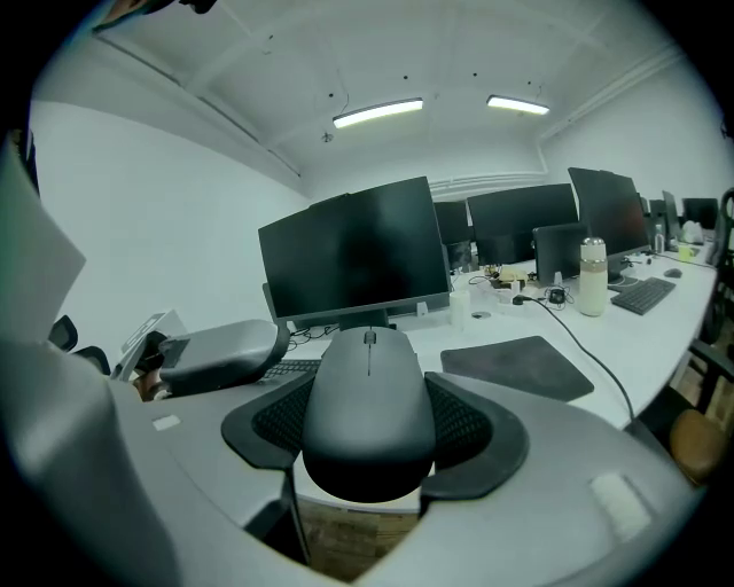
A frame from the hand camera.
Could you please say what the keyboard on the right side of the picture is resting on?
On the desk
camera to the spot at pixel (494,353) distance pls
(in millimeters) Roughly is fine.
317
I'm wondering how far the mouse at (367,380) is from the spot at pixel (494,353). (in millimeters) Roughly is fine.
376
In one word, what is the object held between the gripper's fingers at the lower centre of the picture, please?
Mouse
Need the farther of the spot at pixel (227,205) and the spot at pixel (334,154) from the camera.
spot at pixel (334,154)
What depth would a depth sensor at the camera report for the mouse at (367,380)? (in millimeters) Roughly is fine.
80
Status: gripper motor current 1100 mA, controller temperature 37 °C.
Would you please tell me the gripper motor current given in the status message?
The gripper motor current is 1100 mA.
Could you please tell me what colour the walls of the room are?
The walls are white.
